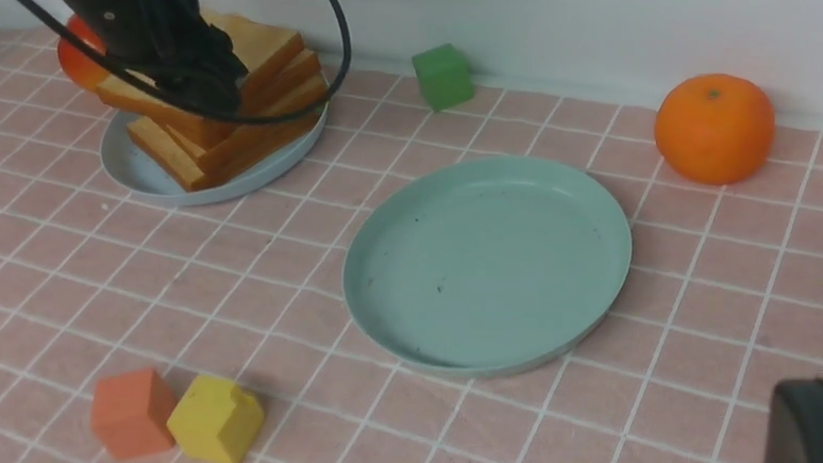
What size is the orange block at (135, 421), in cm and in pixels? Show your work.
Physical span ≈ 4.8 cm
Edges: (125, 374), (143, 455)
Span in the image = √((143 − 125)² + (455 − 374)²) = 83 px
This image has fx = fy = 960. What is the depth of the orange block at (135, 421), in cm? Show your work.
Depth = focal length × physical span / span in the image = 960 × 4.8 / 83 = 55.5 cm
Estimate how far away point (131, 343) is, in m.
0.642
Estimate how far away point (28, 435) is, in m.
0.600
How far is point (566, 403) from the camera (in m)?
0.544
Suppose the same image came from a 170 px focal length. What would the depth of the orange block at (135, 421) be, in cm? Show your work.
Depth = focal length × physical span / span in the image = 170 × 4.8 / 83 = 9.8 cm
